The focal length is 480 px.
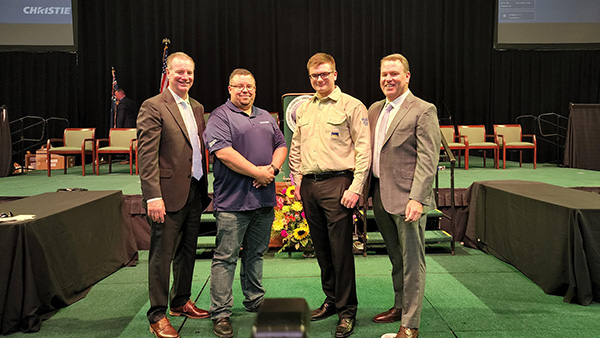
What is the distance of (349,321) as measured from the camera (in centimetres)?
258

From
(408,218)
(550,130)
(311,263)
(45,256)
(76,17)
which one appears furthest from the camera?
(550,130)

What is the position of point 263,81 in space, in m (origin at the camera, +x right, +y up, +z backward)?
(-0.76, 1.82, -9.89)

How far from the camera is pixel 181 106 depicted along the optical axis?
271cm

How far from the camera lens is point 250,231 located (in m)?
2.83

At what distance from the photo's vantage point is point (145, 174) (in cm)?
251

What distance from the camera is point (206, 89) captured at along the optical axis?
9.93 meters

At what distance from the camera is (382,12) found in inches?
393

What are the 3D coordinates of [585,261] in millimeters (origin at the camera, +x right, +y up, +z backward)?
(1804, -584, -3002)

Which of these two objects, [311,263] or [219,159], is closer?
[219,159]

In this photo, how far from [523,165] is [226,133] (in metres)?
7.35

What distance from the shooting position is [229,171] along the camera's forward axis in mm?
2646

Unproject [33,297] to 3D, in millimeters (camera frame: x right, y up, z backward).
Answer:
(-1504, -725, -2682)

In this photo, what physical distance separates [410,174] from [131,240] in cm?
279

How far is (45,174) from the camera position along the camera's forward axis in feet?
26.2

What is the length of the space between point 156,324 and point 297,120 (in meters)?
1.37

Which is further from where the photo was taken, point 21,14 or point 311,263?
point 21,14

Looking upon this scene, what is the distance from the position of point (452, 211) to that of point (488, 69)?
6.70 metres

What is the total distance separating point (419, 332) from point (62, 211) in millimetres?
2335

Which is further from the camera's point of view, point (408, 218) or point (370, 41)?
point (370, 41)

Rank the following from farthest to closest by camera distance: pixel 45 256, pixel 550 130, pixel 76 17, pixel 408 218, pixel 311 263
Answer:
1. pixel 550 130
2. pixel 76 17
3. pixel 311 263
4. pixel 45 256
5. pixel 408 218

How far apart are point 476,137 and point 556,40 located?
2726 mm

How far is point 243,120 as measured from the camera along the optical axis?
265 centimetres
